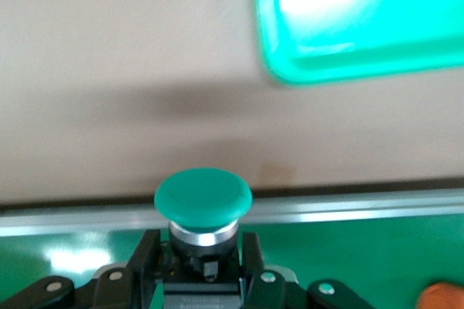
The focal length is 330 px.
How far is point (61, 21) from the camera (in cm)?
25.2
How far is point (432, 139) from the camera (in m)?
0.259
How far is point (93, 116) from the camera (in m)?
0.270
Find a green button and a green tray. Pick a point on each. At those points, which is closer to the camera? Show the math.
Green button: pixel (209, 198), depth ≈ 13.3 cm
Green tray: pixel (361, 2), depth ≈ 23.7 cm
Comparison: 13.3 < 23.7
Closer: green button
